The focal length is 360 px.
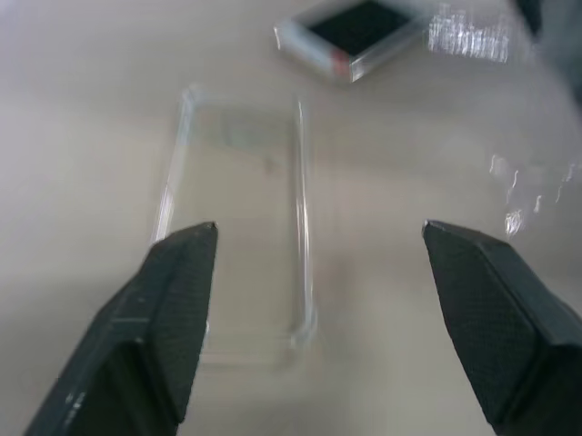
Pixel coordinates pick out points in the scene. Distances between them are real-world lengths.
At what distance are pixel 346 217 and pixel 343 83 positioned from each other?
10.6 centimetres

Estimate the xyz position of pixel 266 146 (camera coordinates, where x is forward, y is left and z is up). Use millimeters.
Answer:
(181, 12, 37)

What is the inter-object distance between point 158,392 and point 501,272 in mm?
67

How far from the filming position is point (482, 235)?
7.9 centimetres

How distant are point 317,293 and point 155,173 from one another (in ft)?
0.30

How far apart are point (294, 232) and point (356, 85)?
12.0cm

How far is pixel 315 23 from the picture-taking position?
0.795 ft

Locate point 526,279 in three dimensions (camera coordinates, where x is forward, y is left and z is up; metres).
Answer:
(0.066, -0.044, -0.011)

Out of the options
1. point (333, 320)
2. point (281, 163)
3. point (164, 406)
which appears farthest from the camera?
point (281, 163)

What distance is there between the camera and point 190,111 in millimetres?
189

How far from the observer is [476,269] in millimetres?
74

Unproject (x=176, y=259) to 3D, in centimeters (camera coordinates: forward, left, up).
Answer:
(7.3, 2.3, -0.8)

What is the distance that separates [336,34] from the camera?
0.775 feet

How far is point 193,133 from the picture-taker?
18.0 centimetres

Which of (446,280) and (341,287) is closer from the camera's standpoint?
(446,280)

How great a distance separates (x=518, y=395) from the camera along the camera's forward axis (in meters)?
0.06

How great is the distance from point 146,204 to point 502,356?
0.447 feet

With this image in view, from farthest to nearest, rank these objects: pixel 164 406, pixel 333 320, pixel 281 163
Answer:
pixel 281 163
pixel 333 320
pixel 164 406

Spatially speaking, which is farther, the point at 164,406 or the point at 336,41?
the point at 336,41

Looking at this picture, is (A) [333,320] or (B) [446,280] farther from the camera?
(A) [333,320]

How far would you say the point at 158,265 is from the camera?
7.1cm

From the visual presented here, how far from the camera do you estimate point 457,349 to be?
79 millimetres

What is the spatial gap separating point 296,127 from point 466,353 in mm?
144
